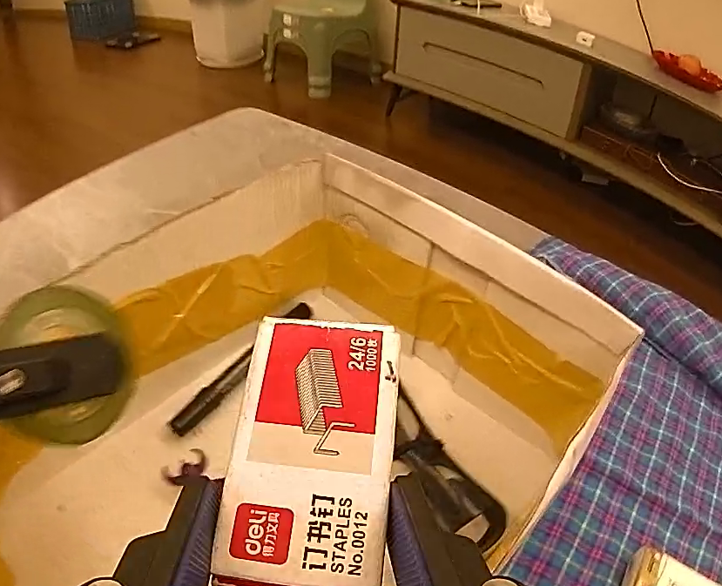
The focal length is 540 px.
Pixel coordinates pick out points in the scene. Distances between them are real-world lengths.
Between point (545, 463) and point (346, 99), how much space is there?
1806 millimetres

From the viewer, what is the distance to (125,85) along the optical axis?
203.0cm

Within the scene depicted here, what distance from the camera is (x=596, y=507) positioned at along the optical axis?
0.29 m

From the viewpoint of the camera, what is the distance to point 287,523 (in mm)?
105

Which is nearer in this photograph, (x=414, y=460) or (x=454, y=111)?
(x=414, y=460)

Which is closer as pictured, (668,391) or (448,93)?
(668,391)

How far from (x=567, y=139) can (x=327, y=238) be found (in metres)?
1.25

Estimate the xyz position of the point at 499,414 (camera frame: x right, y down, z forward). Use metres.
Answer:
(0.090, 0.076, 0.331)

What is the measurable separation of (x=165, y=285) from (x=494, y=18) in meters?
1.42

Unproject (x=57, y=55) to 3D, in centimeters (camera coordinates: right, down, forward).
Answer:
(-167.7, -142.9, 251.4)

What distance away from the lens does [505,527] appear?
0.26 m

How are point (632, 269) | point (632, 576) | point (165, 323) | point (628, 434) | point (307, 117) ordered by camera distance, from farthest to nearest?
point (307, 117), point (632, 269), point (628, 434), point (165, 323), point (632, 576)

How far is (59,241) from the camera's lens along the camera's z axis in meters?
0.46

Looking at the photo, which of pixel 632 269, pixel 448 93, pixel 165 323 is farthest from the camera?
pixel 448 93

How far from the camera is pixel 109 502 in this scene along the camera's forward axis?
270mm

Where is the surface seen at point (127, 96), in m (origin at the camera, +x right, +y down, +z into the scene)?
(-0.919, -0.828, 1.940)

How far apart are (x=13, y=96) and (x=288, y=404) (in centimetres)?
269.7

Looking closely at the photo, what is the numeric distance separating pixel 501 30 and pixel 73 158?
137.1 cm

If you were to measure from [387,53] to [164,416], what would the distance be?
1959 mm

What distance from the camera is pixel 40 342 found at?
0.446 feet

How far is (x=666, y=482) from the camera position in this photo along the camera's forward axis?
30.9 centimetres

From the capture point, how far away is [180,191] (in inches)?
20.75
